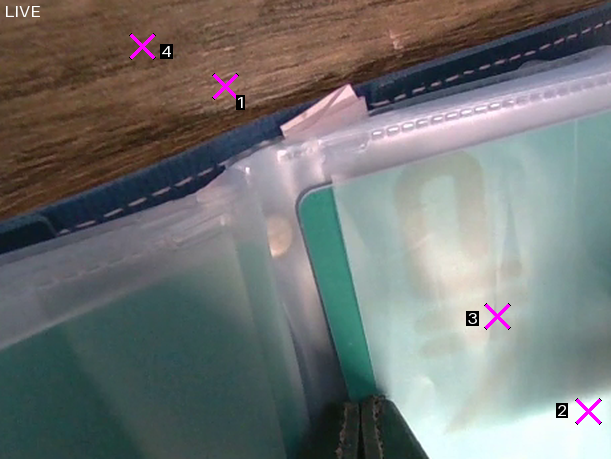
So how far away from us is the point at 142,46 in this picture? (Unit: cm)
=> Approx. 6.3 centimeters.
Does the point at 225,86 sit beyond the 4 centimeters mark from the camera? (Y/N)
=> Y.
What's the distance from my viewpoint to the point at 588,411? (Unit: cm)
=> Approx. 10.2 centimeters.
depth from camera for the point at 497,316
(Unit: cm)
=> Approx. 8.6 centimeters.
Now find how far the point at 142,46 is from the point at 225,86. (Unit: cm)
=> Approx. 1.1 centimeters.
